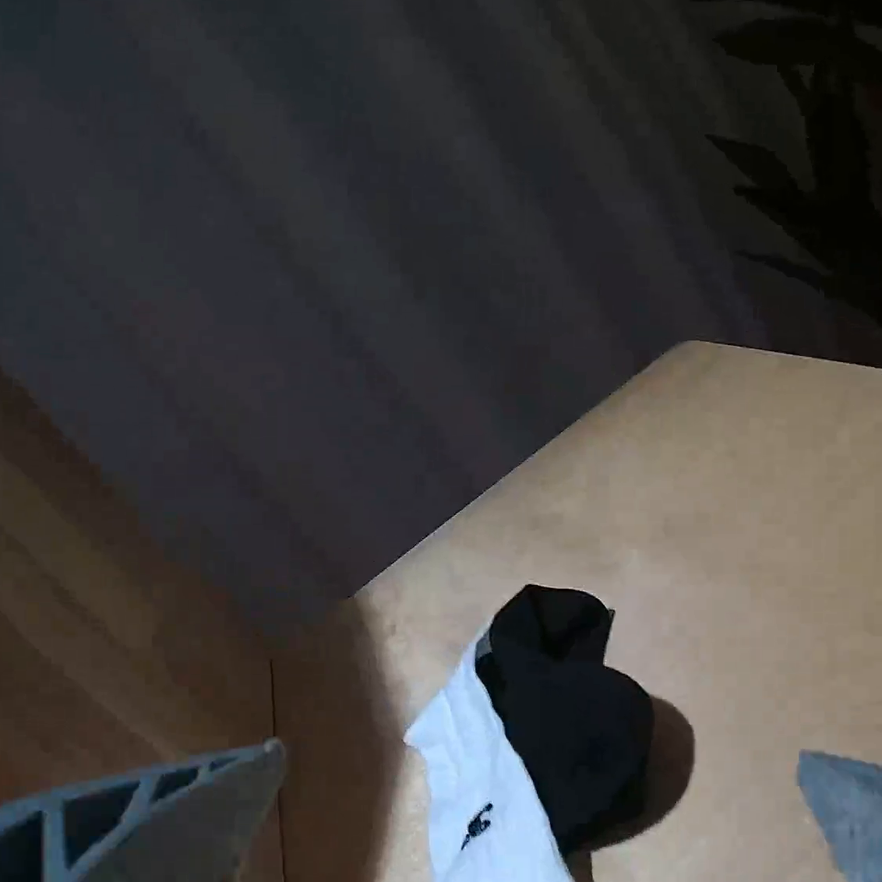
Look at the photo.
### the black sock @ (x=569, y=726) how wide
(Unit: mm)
60 mm.

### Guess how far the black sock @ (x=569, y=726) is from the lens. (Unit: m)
0.30 m.

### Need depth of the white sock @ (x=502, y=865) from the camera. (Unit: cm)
29 cm.

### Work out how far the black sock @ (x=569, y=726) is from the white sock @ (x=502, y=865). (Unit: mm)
59 mm.

